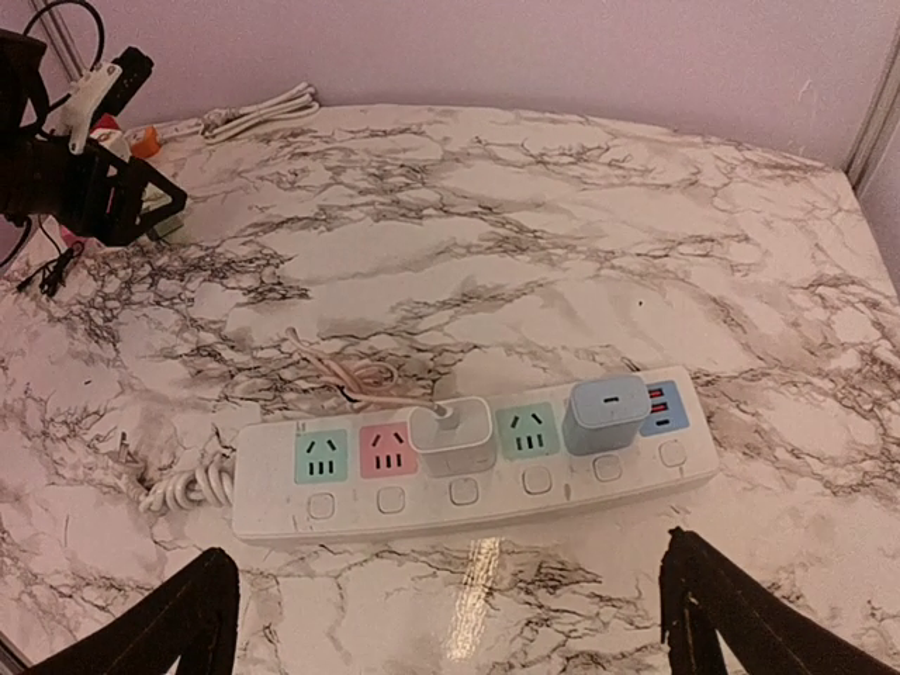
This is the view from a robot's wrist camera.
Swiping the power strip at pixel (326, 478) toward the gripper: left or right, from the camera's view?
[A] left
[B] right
[B]
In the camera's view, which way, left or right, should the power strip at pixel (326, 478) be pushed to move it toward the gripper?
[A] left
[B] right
[B]
